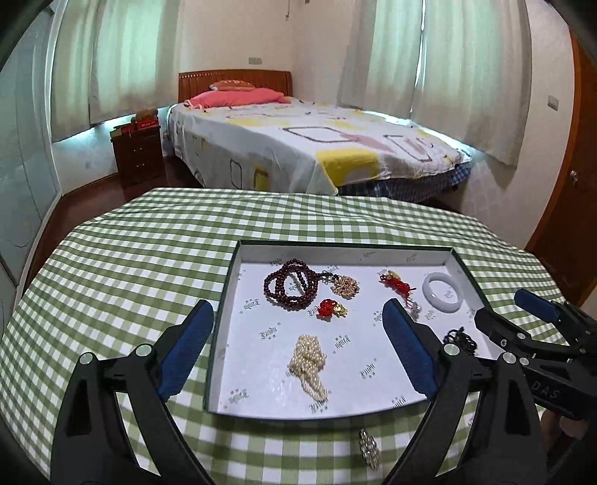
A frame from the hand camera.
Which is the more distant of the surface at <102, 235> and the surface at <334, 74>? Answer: surface at <334, 74>
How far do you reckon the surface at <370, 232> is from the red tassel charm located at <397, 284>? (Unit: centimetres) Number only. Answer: 11.5
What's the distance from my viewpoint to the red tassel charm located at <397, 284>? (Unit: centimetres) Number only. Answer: 27.7
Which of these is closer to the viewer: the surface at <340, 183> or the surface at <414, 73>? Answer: surface at <340, 183>
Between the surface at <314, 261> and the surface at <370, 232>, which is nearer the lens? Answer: surface at <314, 261>
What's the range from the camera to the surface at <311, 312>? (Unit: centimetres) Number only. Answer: 24.9
